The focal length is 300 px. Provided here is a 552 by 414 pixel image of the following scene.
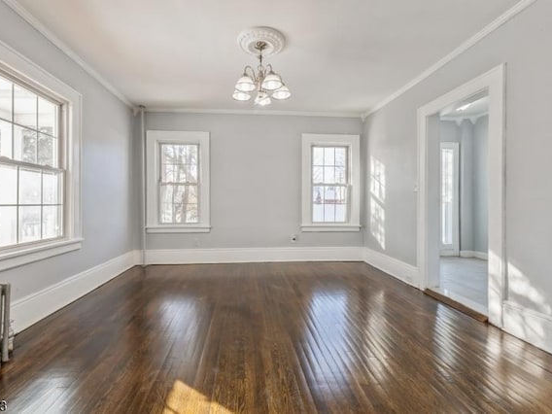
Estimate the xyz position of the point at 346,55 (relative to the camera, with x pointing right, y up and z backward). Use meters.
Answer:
(0.79, 1.71, -3.42)

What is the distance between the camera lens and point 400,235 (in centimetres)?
448

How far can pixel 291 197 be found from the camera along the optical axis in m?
5.62

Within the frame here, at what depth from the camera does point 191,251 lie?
5.37 metres

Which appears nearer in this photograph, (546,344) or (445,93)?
(546,344)

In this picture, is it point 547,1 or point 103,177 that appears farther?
point 103,177

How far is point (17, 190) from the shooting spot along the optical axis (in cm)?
262

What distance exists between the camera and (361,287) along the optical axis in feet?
13.2

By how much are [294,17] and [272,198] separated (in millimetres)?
3290

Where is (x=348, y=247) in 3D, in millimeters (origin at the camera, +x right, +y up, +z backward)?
(1369, -767, -5742)

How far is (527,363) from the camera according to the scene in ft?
7.04

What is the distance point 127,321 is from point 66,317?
64cm

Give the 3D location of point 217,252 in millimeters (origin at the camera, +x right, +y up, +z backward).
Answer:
(-1081, -826, -5429)

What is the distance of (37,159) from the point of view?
2.88 metres

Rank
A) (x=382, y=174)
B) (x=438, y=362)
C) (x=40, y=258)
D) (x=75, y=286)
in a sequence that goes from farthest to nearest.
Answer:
(x=382, y=174) > (x=75, y=286) > (x=40, y=258) > (x=438, y=362)

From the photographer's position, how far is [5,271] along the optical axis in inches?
93.8

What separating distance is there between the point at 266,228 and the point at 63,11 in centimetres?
405

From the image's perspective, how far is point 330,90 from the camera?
452cm

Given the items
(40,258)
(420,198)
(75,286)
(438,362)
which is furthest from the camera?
(420,198)

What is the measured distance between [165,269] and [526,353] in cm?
453

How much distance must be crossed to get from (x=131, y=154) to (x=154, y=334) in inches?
143

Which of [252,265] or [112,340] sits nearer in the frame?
[112,340]

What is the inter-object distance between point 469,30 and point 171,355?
153 inches
